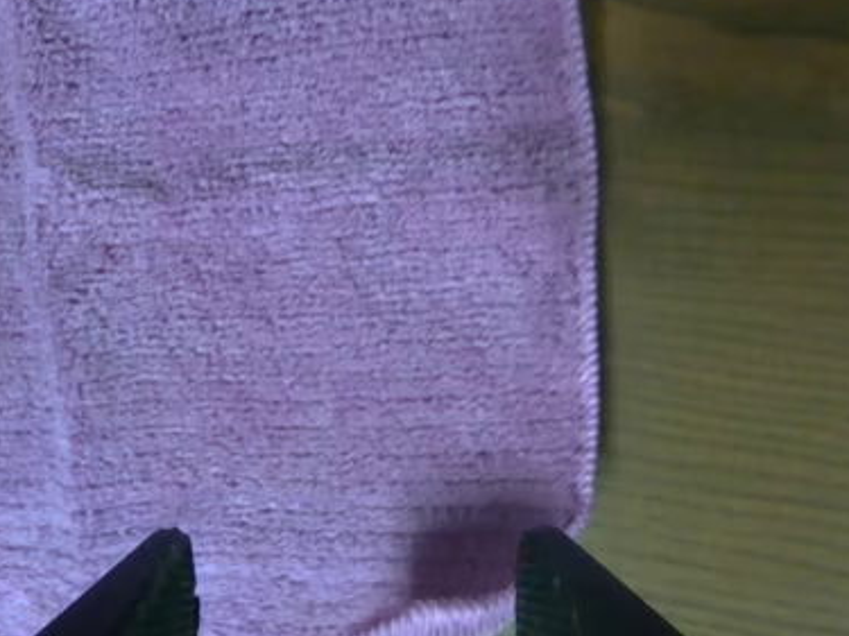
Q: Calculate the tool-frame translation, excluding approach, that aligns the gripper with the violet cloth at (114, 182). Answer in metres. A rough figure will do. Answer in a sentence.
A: It's 0.06 m left and 0.02 m up.
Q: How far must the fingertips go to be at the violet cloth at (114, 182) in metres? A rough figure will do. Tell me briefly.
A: 0.14 m.
